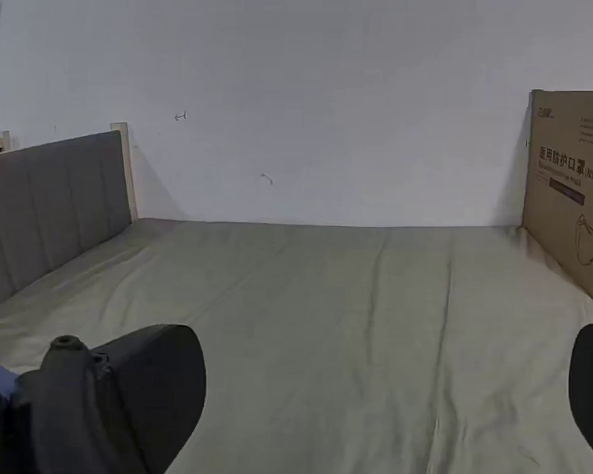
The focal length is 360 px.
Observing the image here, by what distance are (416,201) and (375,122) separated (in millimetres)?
305

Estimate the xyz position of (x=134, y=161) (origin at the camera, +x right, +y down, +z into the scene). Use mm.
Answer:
(-664, -270, 1346)

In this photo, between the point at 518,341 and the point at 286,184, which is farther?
the point at 286,184

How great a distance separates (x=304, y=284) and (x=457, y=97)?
29.77 inches

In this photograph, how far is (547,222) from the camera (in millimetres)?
900

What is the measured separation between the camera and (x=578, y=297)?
0.644 meters

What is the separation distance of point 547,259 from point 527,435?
0.647 m

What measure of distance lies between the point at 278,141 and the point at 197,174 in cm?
34.1

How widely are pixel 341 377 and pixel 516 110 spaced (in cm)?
99.5

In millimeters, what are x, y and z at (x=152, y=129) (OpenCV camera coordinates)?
(-572, -384, 1279)

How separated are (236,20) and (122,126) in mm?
605

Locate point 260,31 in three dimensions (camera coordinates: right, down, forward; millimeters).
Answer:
(-151, -672, 1060)

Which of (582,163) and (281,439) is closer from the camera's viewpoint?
(281,439)

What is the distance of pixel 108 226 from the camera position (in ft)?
4.013

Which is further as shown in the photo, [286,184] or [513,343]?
[286,184]

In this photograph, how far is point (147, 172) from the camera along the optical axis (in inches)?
53.10

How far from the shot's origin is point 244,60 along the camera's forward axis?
1.109 meters

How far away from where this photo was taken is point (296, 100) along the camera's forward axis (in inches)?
44.15

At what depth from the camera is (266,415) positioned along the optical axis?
1.659 feet

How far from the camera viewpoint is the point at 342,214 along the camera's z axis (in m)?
1.232

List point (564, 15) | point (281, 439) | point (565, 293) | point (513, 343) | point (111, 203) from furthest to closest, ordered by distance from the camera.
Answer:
point (111, 203), point (564, 15), point (565, 293), point (513, 343), point (281, 439)

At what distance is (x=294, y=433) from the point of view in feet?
1.551

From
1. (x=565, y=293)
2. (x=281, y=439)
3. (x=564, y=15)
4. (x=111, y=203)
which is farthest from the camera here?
(x=111, y=203)
